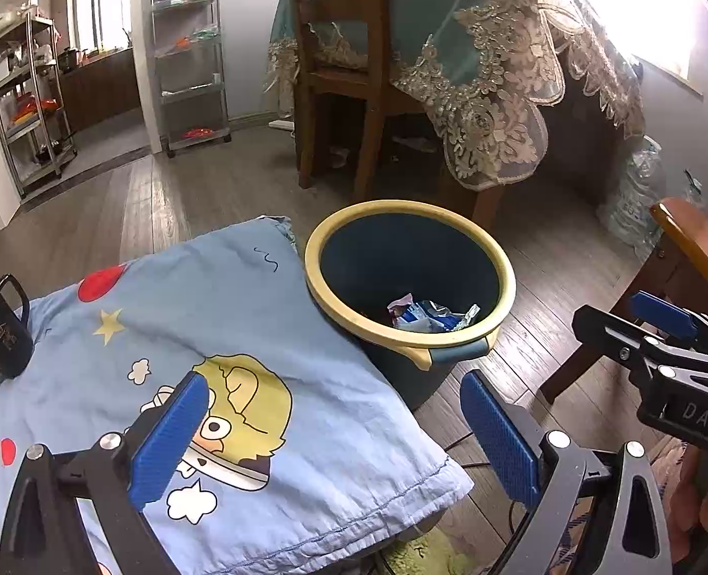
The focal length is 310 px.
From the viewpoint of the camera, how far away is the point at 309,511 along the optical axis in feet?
0.628

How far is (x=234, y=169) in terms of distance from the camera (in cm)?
114.0

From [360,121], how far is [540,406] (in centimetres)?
115.5

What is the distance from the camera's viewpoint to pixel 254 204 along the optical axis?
94.1cm

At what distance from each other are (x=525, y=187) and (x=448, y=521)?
131.0 cm

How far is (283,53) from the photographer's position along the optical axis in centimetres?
76.4

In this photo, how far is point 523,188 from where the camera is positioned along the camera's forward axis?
117.9 centimetres

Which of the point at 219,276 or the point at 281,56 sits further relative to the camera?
the point at 281,56

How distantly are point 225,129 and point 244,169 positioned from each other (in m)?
0.471

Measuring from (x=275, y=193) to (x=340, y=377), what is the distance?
85.8 cm

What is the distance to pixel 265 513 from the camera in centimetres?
18.8

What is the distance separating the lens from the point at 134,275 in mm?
354

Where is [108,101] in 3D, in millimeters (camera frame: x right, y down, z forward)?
(-2440, -1906, 1990)

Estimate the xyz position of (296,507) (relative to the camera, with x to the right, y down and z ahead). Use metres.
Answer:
(-0.041, 0.169, 0.194)

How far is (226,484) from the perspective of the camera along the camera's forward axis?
0.201 m

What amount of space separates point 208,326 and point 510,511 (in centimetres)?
52.9

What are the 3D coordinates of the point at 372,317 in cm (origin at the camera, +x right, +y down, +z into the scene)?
(3.3, 5.5, 57.5)

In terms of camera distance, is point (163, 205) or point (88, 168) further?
point (88, 168)

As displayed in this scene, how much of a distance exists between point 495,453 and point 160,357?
1.053 ft

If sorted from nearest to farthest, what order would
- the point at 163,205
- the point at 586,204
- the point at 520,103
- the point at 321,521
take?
the point at 321,521 → the point at 520,103 → the point at 163,205 → the point at 586,204

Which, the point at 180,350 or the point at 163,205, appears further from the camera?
the point at 163,205

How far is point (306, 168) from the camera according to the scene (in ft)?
3.233

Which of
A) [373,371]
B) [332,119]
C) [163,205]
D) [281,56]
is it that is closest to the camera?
[373,371]
